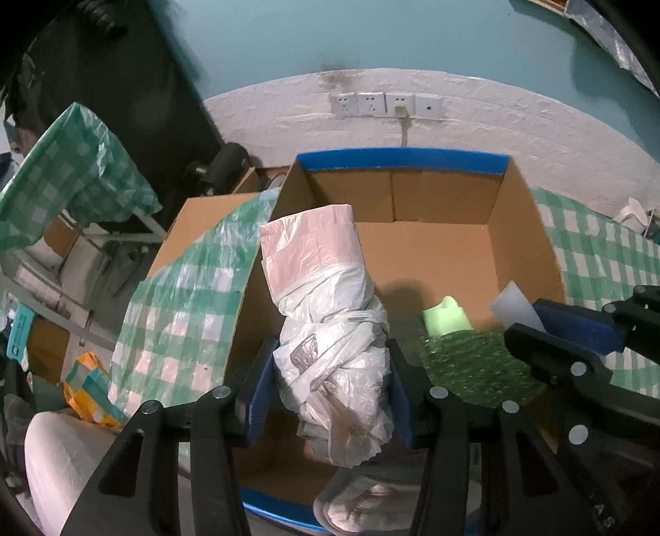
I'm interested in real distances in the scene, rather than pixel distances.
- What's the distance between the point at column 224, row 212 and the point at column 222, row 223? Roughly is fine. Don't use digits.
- Four centimetres
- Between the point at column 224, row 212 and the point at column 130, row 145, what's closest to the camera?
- The point at column 224, row 212
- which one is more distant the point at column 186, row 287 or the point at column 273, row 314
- The point at column 186, row 287
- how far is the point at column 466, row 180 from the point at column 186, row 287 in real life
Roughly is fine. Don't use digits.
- Thirty-eight centimetres
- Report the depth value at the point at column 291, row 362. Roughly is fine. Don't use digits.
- Nine centimetres
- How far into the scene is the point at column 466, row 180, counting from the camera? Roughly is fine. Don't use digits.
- Twenty-two centimetres
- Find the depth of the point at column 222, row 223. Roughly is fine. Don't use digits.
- Thirty-five centimetres
